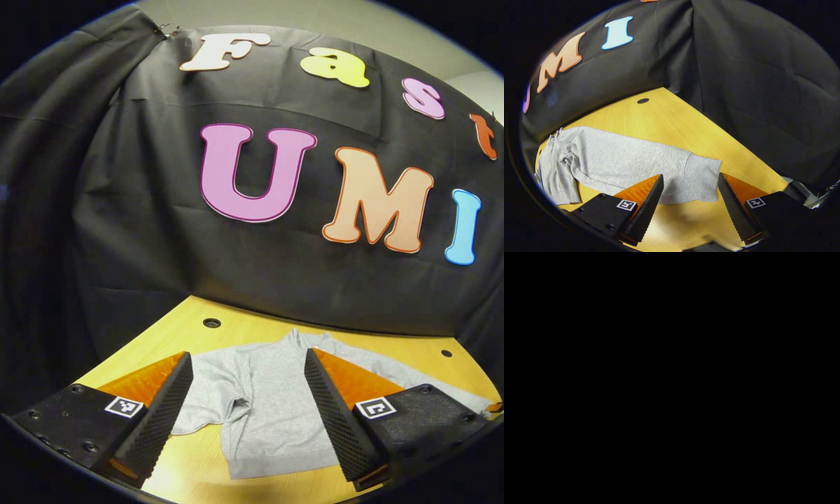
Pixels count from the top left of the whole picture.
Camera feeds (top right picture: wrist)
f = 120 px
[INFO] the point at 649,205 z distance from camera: 78 mm
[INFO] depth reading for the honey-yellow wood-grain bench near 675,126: 307 mm
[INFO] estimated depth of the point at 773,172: 136 mm
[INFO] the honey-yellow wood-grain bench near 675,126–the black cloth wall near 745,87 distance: 532 mm
